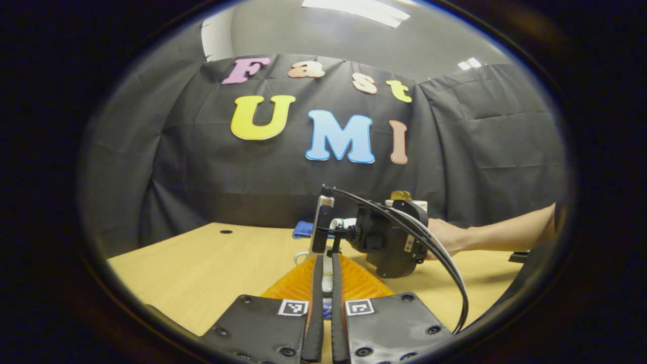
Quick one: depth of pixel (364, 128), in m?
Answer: 0.862
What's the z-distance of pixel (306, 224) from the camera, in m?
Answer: 0.786
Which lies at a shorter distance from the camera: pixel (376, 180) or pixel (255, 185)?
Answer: pixel (255, 185)
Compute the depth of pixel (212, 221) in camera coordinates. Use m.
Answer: 0.718
